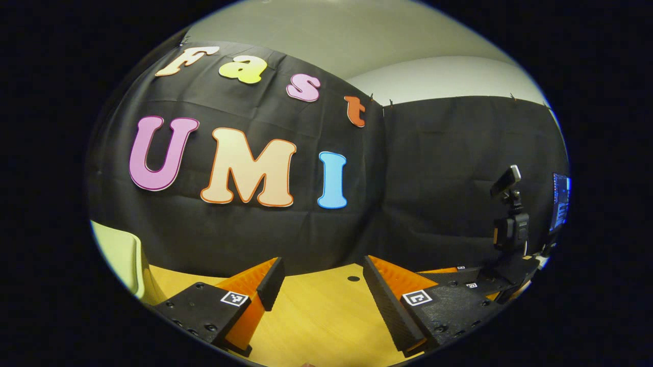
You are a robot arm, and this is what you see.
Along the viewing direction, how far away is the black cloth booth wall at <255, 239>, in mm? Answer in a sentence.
The camera is separated from the black cloth booth wall at <255, 239> by 517 mm.

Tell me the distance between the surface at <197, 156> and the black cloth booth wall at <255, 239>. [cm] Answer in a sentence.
The estimated distance from the black cloth booth wall at <255, 239> to the surface at <197, 156> is 39.1 cm.

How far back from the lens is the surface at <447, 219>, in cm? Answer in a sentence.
From the lens, the surface at <447, 219> is about 65.1 cm away.

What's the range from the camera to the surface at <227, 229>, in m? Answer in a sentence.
The surface at <227, 229> has a depth from the camera of 0.461 m.

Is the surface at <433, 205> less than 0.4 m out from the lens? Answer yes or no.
No.

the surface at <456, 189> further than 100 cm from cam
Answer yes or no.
No.

